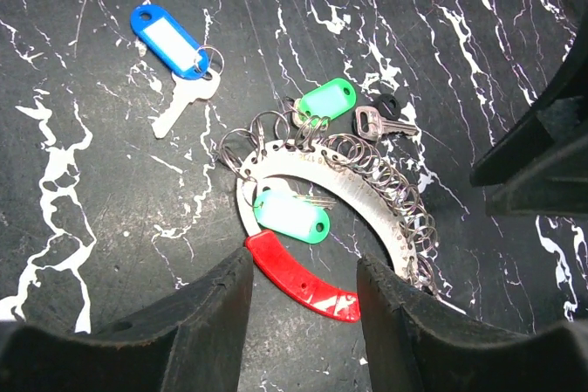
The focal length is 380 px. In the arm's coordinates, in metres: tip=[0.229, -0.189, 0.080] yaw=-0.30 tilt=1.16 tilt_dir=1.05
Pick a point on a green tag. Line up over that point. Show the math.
Green tag: pixel (286, 214)
Where the gripper would land: (251, 270)
Error right in the image ≈ 0.018 m
Error up in the image ≈ 0.033 m
Image right, in the arm's axes = (cos(yaw), sin(yaw)) = (cos(-0.30), sin(-0.30)) = (0.955, -0.296)
Image up, in the arm's axes = (-sin(yaw), cos(yaw)) = (0.296, 0.955)
Move = error right × image right + error up × image up = 0.018 × (0.955, -0.296) + 0.033 × (0.296, 0.955) = (0.027, 0.026) m
Goal = tip + move = (0.229, -0.189) + (0.027, 0.026) = (0.256, -0.163) m
Length of the move = √(0.027² + 0.026²) = 0.037 m
Lined up before the move (within 0.02 m)? 0.037 ≥ 0.02, so no
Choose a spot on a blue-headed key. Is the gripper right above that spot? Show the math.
Blue-headed key: pixel (154, 26)
Where the gripper would land: (251, 270)
Error right in the image ≈ -0.062 m
Error up in the image ≈ 0.129 m
Image right, in the arm's axes = (cos(yaw), sin(yaw)) = (cos(-0.30), sin(-0.30)) = (0.955, -0.296)
Image up, in the arm's axes = (-sin(yaw), cos(yaw)) = (0.296, 0.955)
Move = error right × image right + error up × image up = -0.062 × (0.955, -0.296) + 0.129 × (0.296, 0.955) = (-0.021, 0.142) m
Goal = tip + move = (0.229, -0.189) + (-0.021, 0.142) = (0.208, -0.047) m
Length of the move = √((-0.021)² + 0.142²) = 0.144 m
Lined up (within 0.02 m)? 0.144 ≥ 0.02, so no
